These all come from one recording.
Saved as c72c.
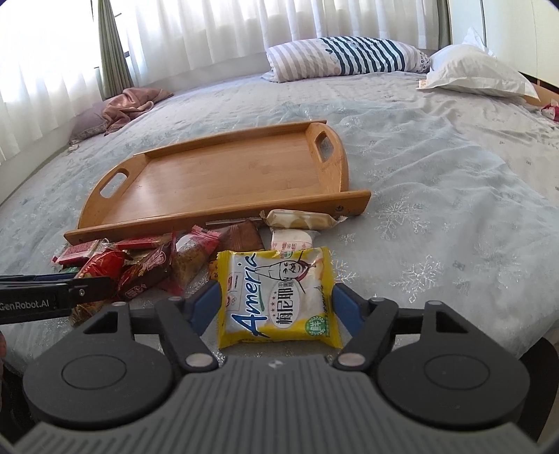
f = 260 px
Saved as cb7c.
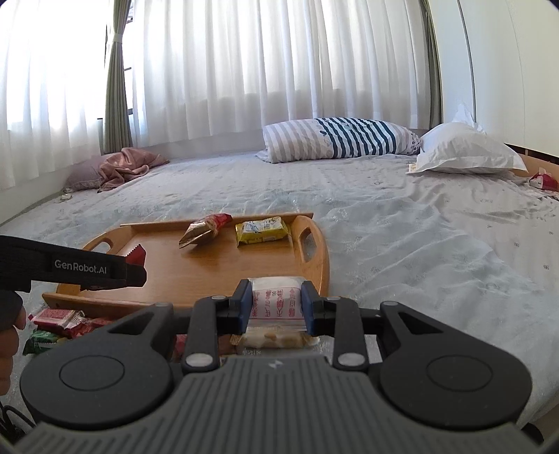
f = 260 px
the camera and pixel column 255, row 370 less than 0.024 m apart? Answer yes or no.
No
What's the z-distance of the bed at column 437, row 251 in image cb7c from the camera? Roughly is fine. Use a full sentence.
Looking through the camera, the bed at column 437, row 251 in image cb7c is about 0.32 m away.
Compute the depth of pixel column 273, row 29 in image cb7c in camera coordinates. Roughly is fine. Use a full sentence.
The z-distance from the camera to pixel column 273, row 29 in image cb7c is 1.42 m.
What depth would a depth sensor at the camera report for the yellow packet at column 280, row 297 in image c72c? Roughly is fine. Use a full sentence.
The yellow packet at column 280, row 297 in image c72c has a depth from the camera of 0.14 m.
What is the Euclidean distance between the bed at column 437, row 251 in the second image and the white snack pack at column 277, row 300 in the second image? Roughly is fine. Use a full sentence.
The distance of the bed at column 437, row 251 in the second image from the white snack pack at column 277, row 300 in the second image is about 0.30 m.
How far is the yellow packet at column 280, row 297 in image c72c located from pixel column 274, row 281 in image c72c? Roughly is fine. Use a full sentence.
The distance separating the yellow packet at column 280, row 297 in image c72c and pixel column 274, row 281 in image c72c is roughly 0.01 m.
